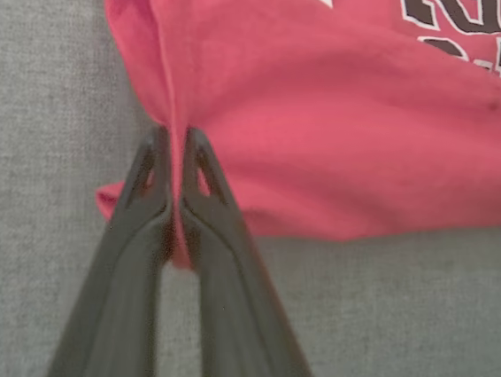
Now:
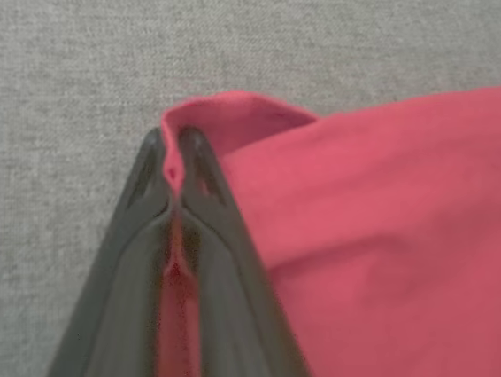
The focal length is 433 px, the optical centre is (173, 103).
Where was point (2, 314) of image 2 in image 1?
out of view
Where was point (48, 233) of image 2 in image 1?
out of view
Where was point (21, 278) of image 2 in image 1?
out of view
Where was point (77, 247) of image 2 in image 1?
out of view
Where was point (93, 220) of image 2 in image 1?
out of view
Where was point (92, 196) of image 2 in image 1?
out of view
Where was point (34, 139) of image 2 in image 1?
out of view
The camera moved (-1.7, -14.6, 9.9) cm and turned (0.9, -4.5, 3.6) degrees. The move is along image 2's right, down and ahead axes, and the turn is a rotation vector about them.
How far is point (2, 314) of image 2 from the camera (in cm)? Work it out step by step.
In image 1: out of view, so can't triangulate
Depth by eye ≈ 8.5 cm
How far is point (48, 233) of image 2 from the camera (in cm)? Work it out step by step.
In image 1: out of view, so can't triangulate
Depth by eye ≈ 9.3 cm
